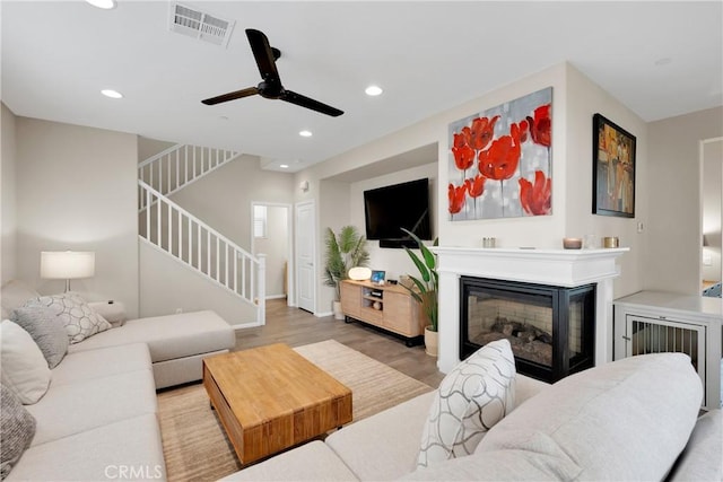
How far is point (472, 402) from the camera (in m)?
0.982
